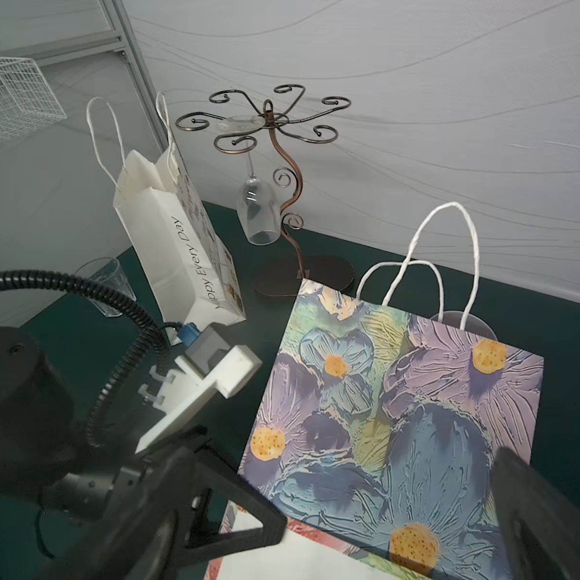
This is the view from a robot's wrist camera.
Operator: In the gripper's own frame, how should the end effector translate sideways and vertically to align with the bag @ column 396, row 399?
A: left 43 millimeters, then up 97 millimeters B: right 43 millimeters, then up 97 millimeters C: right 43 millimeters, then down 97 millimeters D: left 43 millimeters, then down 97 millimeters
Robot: C
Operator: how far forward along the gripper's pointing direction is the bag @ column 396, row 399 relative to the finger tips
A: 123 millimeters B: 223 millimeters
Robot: A
